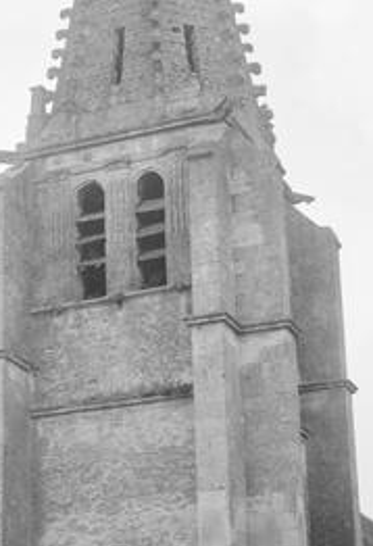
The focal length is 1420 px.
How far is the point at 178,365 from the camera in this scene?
28.1 meters

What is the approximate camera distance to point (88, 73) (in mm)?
33372

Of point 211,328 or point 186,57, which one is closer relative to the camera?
point 211,328

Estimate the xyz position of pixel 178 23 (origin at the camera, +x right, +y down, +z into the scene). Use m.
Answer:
(-0.20, -5.88, 33.91)

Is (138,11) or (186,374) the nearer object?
(186,374)

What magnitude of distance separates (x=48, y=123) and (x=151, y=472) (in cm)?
896

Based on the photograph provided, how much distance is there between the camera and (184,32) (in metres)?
33.8

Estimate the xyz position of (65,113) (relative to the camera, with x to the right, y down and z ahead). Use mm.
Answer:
(-2747, -3615, 32370)

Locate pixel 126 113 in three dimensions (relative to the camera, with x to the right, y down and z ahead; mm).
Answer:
(-1324, -3478, 31194)

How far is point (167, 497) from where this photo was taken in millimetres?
27134

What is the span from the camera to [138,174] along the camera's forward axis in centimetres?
3044

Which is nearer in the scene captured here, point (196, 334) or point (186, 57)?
point (196, 334)

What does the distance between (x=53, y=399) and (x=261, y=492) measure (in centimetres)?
495

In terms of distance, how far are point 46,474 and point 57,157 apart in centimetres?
714

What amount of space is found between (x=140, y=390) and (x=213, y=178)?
449 cm

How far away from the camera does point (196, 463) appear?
2659 centimetres

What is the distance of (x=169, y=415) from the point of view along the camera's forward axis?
90.8 feet

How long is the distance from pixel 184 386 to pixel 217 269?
7.78 ft

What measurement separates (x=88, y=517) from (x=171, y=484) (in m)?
1.86

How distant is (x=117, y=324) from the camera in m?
29.0

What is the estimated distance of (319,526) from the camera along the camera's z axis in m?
29.0
